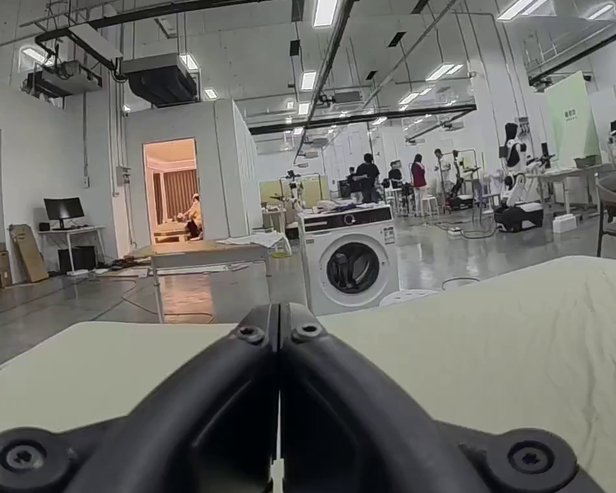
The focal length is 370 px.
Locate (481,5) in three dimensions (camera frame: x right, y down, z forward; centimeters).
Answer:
(405.9, -501.0, 630.5)

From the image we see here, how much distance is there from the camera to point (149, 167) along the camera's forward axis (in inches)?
280.51

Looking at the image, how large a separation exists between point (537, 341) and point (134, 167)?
7445mm

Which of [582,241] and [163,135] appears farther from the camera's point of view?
[163,135]

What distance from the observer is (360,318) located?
3.932 feet

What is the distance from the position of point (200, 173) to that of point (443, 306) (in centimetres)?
660.1

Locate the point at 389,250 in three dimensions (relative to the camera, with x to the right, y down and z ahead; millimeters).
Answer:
(536, 36, 2413)

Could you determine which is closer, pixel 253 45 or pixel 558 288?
pixel 558 288

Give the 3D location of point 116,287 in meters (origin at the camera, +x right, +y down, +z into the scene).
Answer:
(-2.564, 0.679, 4.599)

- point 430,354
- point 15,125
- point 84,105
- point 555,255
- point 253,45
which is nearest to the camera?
point 430,354

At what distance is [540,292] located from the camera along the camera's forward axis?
104.6cm

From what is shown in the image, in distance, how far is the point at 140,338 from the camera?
1110 millimetres

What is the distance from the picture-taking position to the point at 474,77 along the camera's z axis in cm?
691.0

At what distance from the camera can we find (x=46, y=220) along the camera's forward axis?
5.151 meters

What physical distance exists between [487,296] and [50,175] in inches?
261.57

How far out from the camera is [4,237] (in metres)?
4.187

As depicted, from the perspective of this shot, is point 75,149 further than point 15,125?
Yes

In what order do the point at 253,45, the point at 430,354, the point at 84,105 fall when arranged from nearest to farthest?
the point at 430,354 < the point at 84,105 < the point at 253,45

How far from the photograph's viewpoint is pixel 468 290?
125.2 cm

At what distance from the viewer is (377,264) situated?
95.60 inches

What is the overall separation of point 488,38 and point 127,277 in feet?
27.637

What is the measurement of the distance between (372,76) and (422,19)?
7.225 feet

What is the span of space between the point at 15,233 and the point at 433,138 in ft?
30.165
